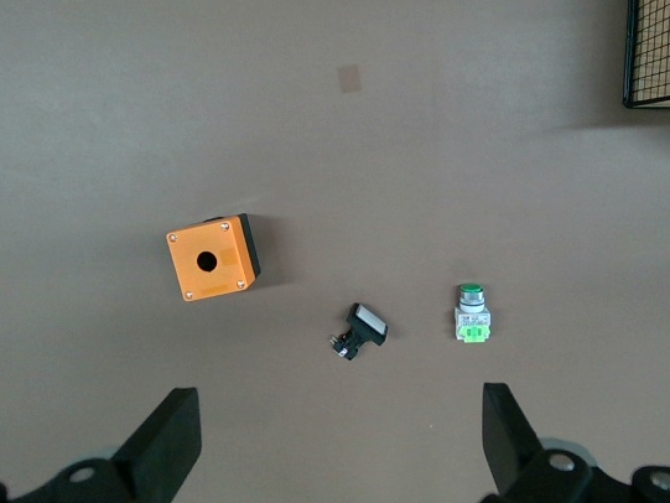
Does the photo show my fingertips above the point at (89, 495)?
Yes
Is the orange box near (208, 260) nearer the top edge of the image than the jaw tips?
Yes
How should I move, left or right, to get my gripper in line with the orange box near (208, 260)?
Left
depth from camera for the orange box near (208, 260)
About 51.5 centimetres
